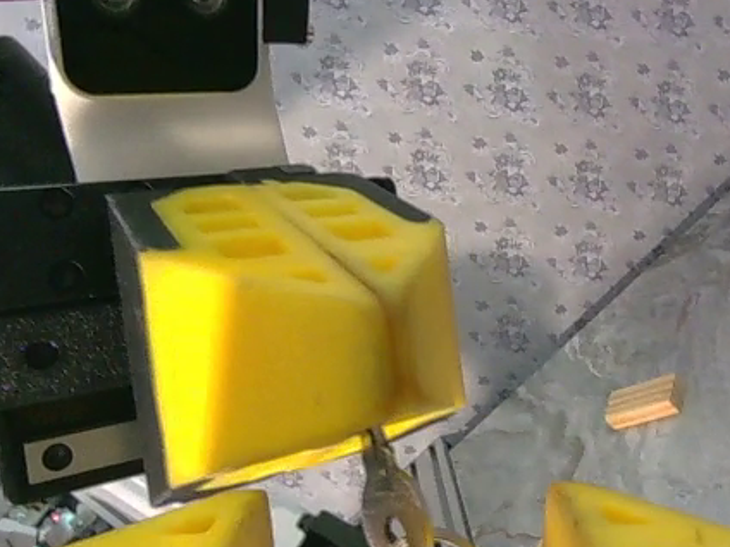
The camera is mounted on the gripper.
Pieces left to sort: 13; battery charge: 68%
Point [190, 451] is how far from the camera?
About 9.5 cm
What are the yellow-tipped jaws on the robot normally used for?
They are normally used for gripping and holding objects.
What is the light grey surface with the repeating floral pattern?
It looks like a wall covered in floral wallpaper or a similar patterned covering.
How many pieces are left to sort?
There are 13 pieces left to sort.
How far into the scene is point [482, 66], counting from the camera?
About 67.1 cm
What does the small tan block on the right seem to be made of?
It seems to be made of wood.
Is the spot at [386, 510] more distant from the camera than 6.6 cm?
Yes
